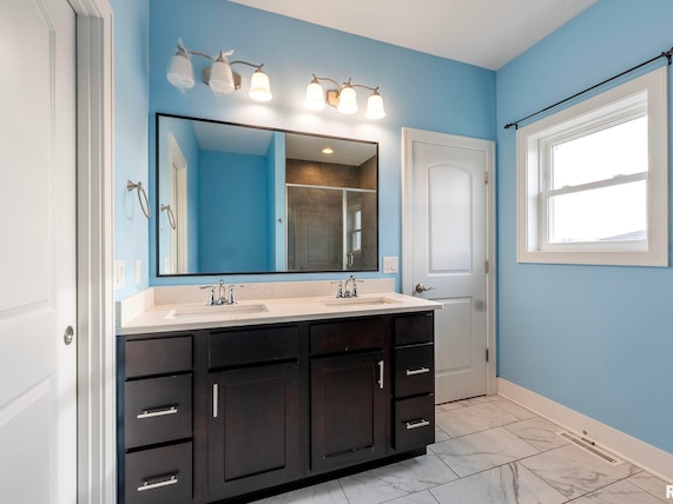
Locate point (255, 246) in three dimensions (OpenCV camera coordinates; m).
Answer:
(-0.50, -0.03, 1.95)

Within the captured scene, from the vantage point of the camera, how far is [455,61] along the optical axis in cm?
246

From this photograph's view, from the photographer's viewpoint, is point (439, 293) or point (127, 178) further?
point (439, 293)

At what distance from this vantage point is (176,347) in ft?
4.32

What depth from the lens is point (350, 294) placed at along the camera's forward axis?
205 cm

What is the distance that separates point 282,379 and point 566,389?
1.87 meters

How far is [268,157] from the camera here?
199cm

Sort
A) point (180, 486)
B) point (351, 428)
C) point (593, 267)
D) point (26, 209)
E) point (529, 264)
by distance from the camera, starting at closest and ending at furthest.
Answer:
point (26, 209)
point (180, 486)
point (351, 428)
point (593, 267)
point (529, 264)

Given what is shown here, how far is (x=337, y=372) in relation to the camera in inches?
61.2

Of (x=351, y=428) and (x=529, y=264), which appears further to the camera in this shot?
(x=529, y=264)

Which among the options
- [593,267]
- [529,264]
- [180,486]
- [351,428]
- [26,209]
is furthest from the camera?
[529,264]

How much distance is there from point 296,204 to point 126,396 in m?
1.29

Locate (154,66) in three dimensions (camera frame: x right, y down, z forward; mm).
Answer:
(-1009, -1034, 1790)

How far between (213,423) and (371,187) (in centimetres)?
165

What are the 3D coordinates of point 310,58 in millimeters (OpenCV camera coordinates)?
(-168, -1278, 2088)

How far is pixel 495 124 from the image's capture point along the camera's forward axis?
2574mm

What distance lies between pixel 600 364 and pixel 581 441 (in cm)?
48

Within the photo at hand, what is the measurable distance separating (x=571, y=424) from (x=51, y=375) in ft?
8.77

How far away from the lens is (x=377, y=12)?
1971 millimetres

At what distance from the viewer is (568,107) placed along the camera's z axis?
1998mm

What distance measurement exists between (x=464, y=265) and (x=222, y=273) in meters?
1.78

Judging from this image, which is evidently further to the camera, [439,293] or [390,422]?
[439,293]

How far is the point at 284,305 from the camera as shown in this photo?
1751 mm
